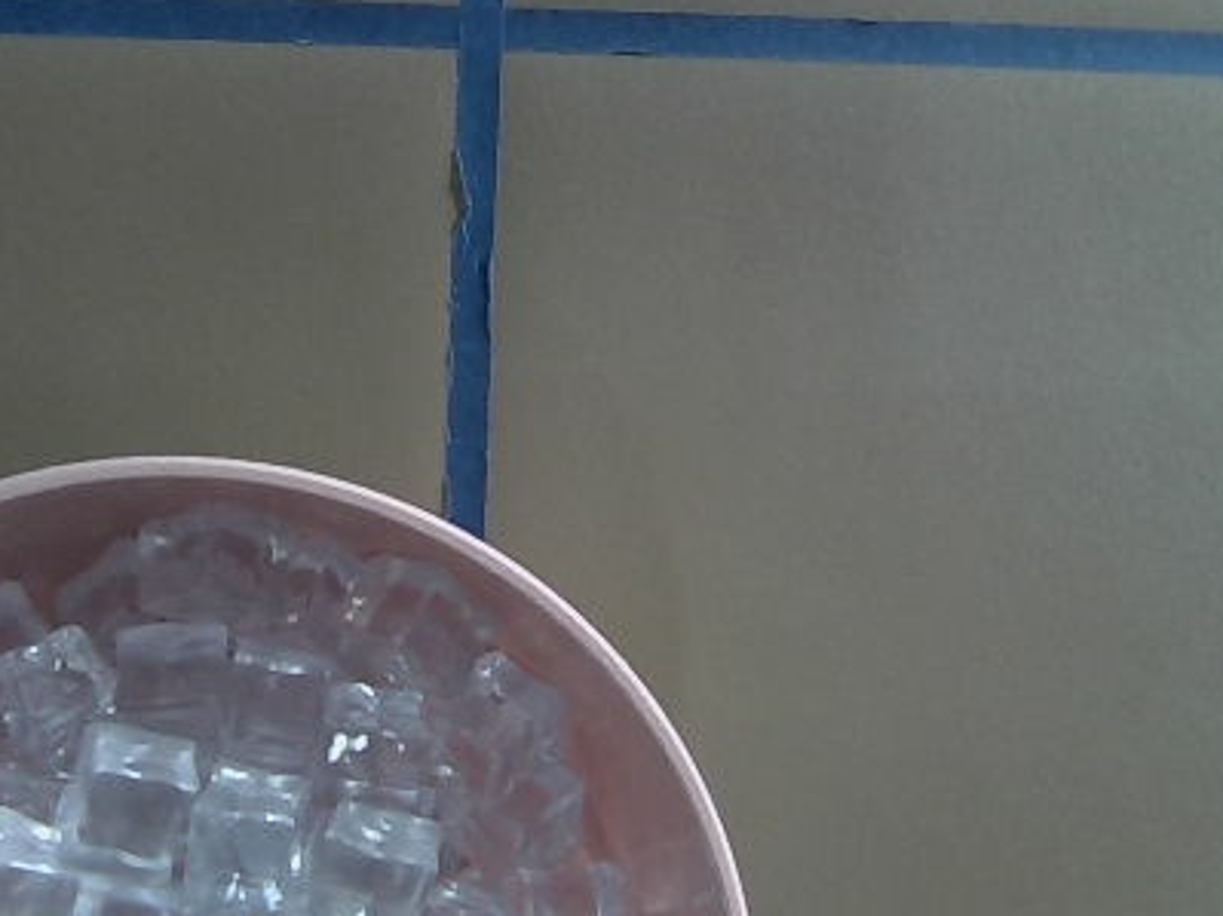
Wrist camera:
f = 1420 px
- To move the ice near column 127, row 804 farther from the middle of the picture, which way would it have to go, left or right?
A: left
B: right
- A: left
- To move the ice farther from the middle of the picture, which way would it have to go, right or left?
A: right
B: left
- B: left
